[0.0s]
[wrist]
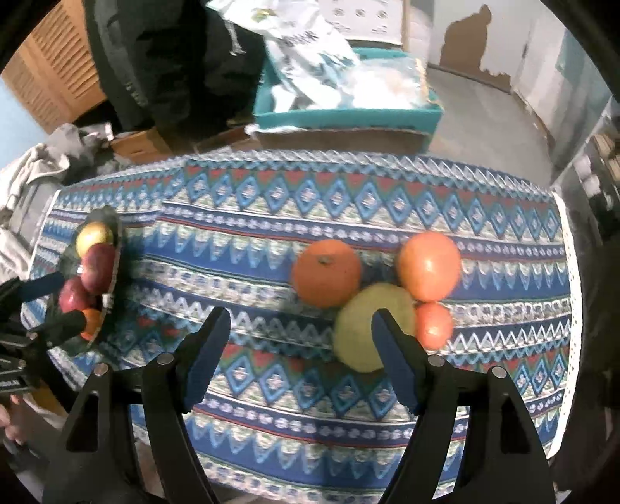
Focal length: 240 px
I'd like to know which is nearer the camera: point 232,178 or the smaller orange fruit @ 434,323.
The smaller orange fruit @ 434,323.
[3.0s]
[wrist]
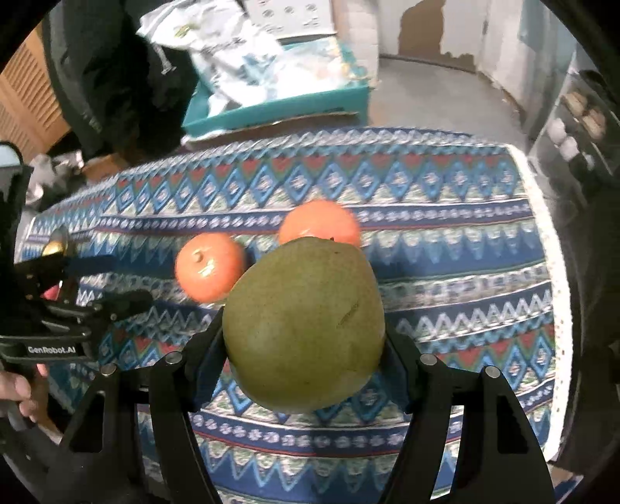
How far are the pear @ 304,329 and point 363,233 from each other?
161 millimetres.
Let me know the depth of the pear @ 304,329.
77 millimetres.
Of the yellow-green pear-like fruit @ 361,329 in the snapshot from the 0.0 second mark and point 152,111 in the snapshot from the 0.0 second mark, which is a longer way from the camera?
Point 152,111 in the snapshot from the 0.0 second mark.
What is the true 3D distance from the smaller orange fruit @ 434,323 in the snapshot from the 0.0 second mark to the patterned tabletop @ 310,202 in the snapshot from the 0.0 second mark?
182 millimetres.
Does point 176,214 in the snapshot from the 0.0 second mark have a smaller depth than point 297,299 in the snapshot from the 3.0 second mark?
No.
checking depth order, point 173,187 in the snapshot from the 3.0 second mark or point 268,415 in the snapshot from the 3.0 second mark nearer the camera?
Point 268,415 in the snapshot from the 3.0 second mark.
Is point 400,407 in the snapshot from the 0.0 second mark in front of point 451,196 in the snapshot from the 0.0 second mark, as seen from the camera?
Yes.
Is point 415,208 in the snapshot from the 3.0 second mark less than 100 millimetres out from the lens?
No.
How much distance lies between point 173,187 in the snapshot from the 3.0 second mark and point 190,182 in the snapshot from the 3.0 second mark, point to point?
26 millimetres.
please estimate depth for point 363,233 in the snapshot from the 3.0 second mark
221 millimetres.
